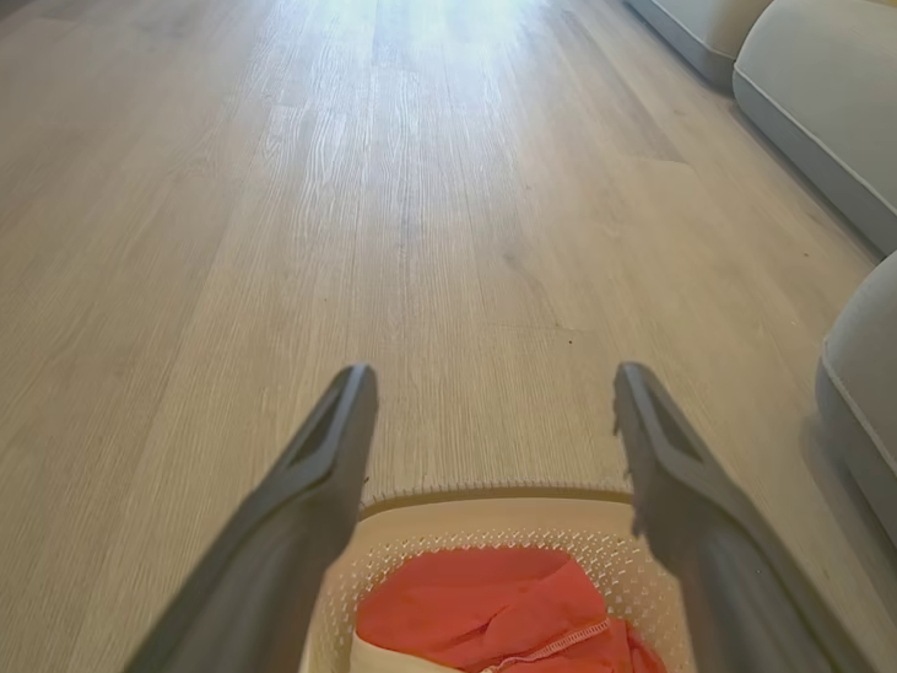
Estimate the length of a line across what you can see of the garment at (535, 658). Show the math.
True span ≈ 23.2 cm
Endpoints: (362, 658), (658, 658)
Span in the image = 658 − 362 = 296 px
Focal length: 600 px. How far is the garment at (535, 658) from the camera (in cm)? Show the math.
Depth = focal length × true span / span in the image = 600 × 23.2 / 296 = 47.0 cm
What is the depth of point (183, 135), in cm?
104.8
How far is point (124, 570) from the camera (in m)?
0.504
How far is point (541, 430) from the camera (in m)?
0.705
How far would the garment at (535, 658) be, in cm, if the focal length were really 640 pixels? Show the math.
Depth = focal length × true span / span in the image = 640 × 23.2 / 296 = 50.2 cm
